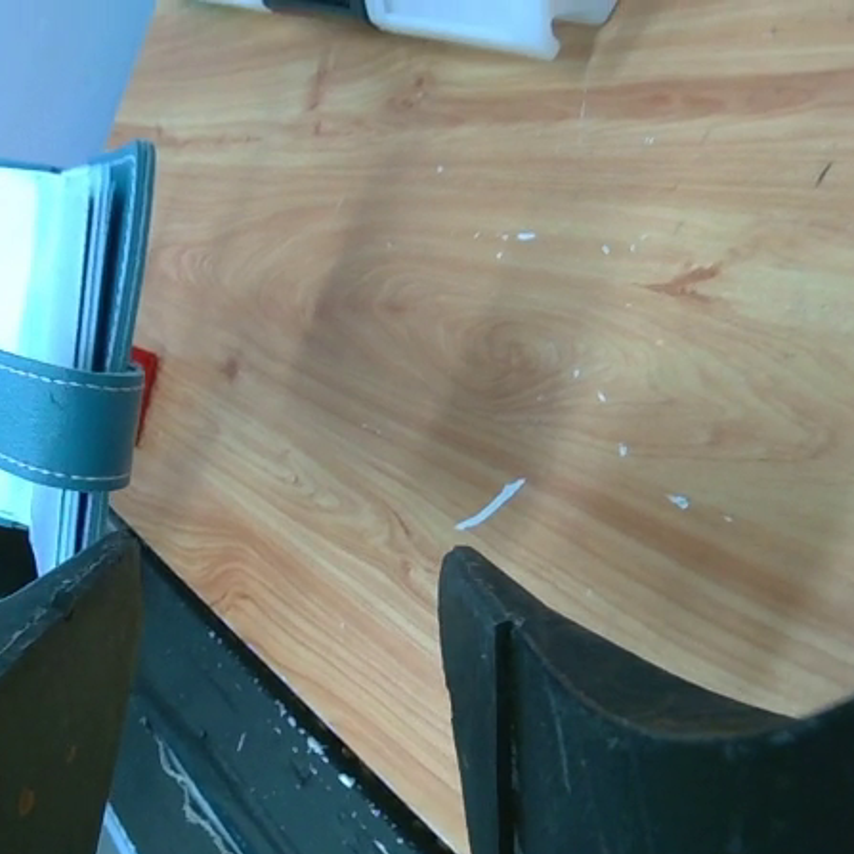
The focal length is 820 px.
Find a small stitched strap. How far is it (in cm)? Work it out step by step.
Pixel: (44, 425)
Edges: (21, 477), (40, 364)
Apparent size = sqrt((40 - 21)**2 + (477 - 364)**2) = 115 px
Actual size ~ 3.1 cm
Distance = focal length * actual size / apparent size = 820 * 3.1 / 115 = 22.1 cm
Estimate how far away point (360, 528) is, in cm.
35.0
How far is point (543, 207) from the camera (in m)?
0.315
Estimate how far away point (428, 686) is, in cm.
30.1
